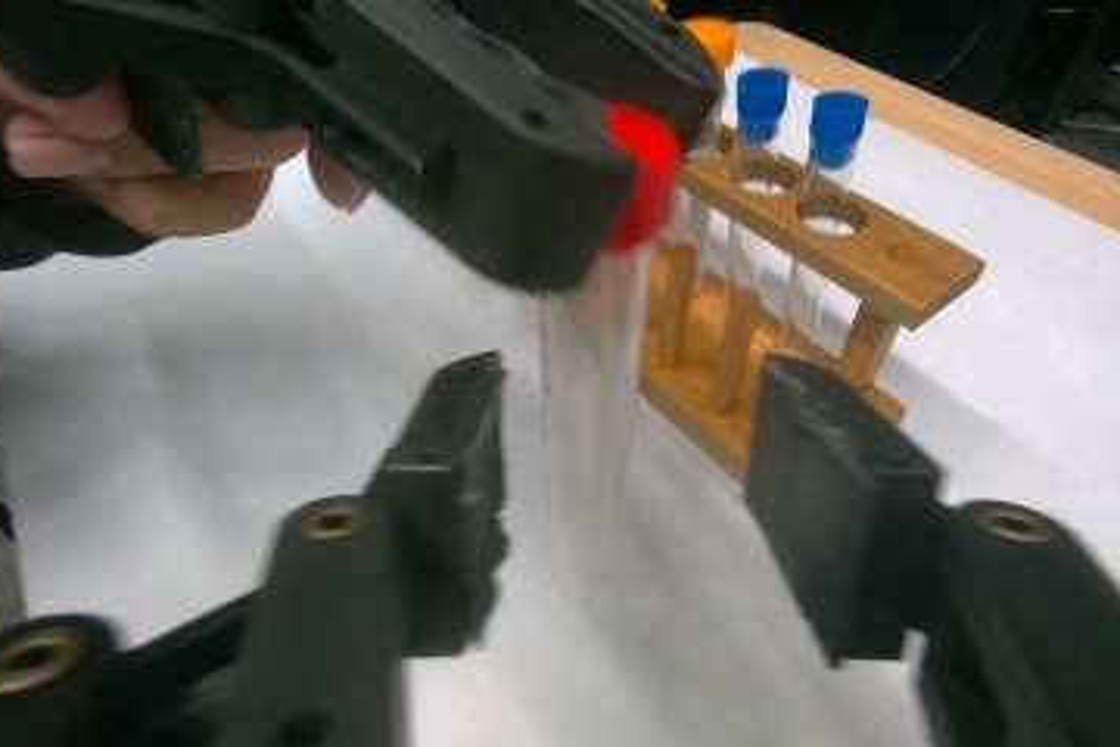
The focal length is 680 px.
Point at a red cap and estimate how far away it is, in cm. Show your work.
Location: (642, 132)
Endpoints: (641, 245), (644, 114)
Apparent span = sqrt((644 - 641)^2 + (245 - 114)^2) = 131 px
Physical span ≈ 1.8 cm
Distance from the camera = focal length * physical span / apparent span = 680 * 1.8 / 131 = 9.3 cm
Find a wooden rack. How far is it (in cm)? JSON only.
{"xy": [894, 266], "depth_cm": 20.5}
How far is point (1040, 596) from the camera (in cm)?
5.7
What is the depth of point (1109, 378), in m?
0.284
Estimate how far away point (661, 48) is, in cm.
9.0
